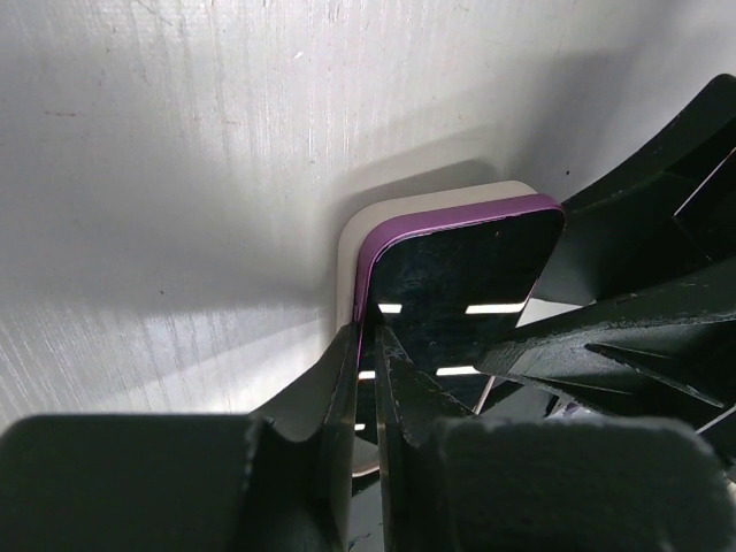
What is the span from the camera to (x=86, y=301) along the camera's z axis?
9.7 cm

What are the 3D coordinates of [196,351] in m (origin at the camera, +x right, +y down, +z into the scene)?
(-0.048, 0.019, 0.125)

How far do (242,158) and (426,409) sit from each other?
66mm

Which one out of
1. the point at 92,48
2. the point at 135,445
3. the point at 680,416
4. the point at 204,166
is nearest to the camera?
the point at 135,445

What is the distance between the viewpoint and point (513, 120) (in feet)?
0.490

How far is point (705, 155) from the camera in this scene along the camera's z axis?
15.1 cm

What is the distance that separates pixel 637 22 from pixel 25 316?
205mm

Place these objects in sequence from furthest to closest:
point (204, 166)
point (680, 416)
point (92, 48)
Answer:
1. point (680, 416)
2. point (204, 166)
3. point (92, 48)

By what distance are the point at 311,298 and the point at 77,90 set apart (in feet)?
0.268

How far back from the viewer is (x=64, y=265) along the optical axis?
0.090 metres

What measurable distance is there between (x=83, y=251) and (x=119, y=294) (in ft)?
0.046

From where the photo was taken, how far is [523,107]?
149 millimetres

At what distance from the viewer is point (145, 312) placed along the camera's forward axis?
0.108 meters

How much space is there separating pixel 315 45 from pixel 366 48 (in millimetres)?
13

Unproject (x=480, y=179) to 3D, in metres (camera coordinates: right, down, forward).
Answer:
(0.038, -0.036, 0.158)

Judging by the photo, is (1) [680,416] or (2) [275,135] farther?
(1) [680,416]

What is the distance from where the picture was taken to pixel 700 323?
131mm

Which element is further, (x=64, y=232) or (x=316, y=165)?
(x=316, y=165)

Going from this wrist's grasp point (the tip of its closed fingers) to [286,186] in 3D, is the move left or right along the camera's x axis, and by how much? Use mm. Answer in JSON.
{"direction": "left", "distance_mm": 19}

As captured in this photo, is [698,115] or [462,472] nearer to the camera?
[462,472]

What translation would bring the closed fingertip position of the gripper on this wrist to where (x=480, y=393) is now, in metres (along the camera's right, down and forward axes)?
(0.048, 0.029, 0.040)

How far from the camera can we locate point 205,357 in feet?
0.421

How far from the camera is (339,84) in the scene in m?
0.103

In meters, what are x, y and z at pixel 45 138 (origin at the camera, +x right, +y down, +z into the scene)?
(-0.055, -0.025, 0.076)

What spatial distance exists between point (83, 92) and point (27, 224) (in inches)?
1.05

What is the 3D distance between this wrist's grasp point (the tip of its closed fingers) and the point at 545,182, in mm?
102

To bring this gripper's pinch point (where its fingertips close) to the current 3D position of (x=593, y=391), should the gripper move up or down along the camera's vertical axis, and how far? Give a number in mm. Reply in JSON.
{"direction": "down", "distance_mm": 22}
